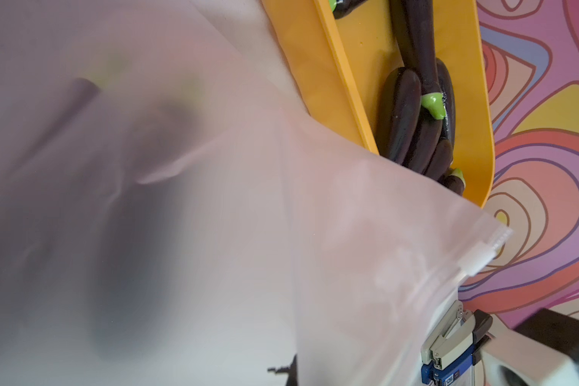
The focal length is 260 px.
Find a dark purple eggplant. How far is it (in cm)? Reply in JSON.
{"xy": [398, 101], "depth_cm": 28.6}
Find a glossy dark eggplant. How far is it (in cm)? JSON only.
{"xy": [428, 130], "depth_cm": 30.8}
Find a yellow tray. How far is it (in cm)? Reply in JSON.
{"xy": [342, 55], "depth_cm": 17.5}
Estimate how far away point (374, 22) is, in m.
0.289
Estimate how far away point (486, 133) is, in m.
0.347
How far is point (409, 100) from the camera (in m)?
0.284
